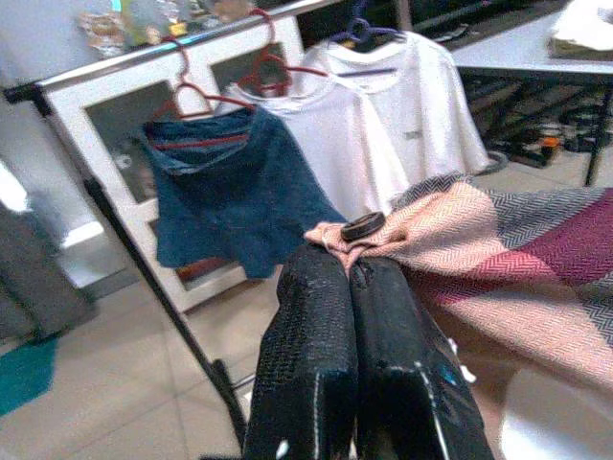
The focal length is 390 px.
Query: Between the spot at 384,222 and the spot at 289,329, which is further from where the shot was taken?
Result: the spot at 384,222
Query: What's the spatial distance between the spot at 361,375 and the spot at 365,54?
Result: 83.8 centimetres
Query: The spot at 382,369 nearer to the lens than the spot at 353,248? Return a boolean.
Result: true
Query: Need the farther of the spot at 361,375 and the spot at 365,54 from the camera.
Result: the spot at 365,54
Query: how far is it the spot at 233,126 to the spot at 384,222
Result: 64.4 centimetres
